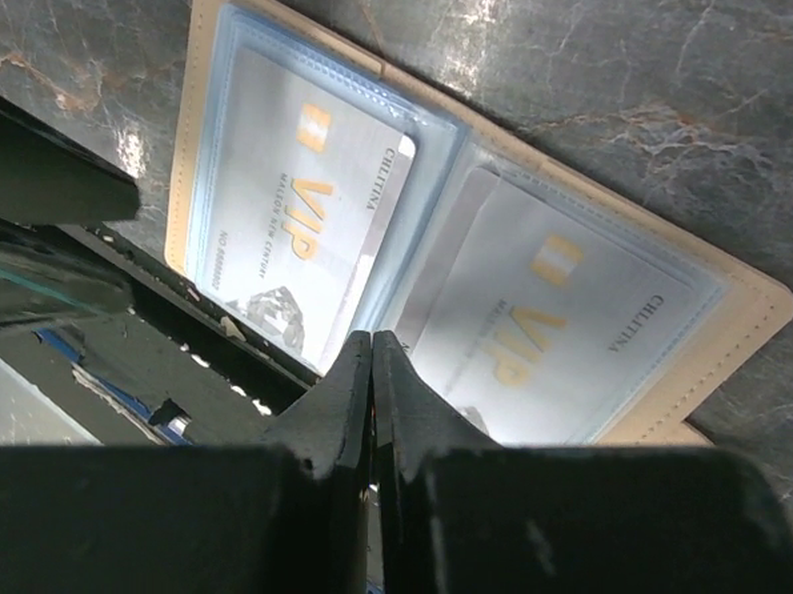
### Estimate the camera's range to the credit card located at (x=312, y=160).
approximately 5.9 inches

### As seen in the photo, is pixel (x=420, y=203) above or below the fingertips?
above

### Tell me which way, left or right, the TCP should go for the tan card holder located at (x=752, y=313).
right

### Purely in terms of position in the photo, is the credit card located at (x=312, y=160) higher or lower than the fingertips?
higher

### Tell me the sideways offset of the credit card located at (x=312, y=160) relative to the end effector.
0.6 inches to the left

